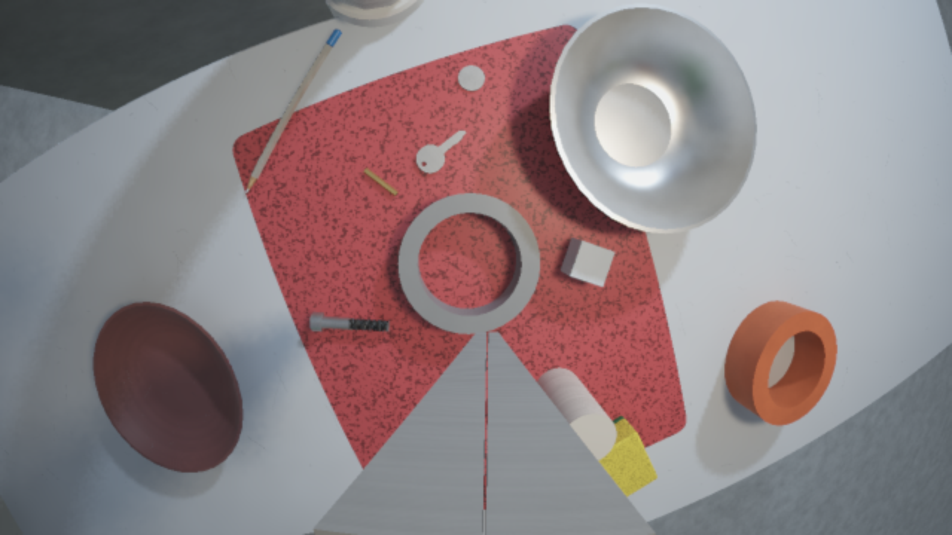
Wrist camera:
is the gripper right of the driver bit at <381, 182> yes
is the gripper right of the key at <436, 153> yes
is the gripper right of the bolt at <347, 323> yes
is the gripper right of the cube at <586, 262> no
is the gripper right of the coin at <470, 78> yes
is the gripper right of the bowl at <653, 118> no
